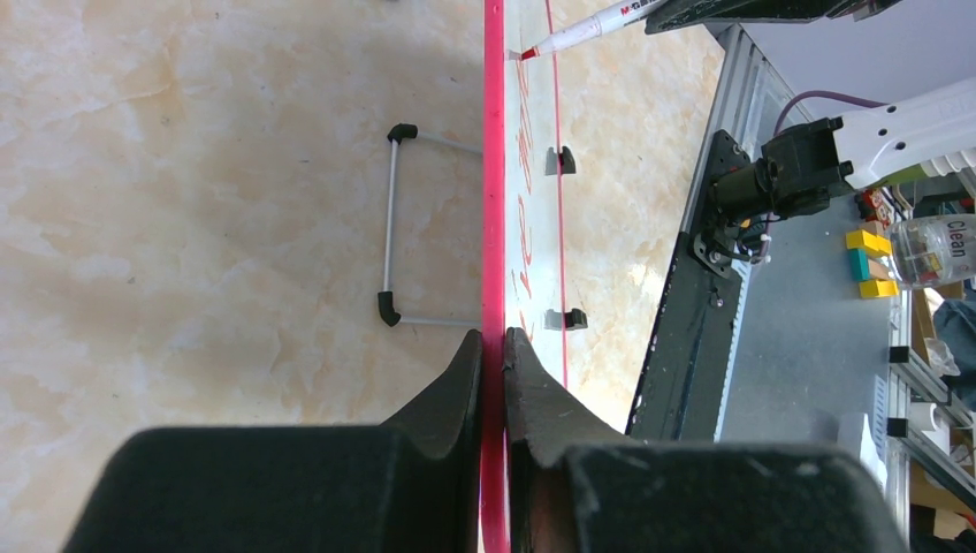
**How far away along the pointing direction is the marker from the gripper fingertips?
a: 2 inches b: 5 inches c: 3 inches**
b

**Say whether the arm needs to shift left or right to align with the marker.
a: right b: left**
a

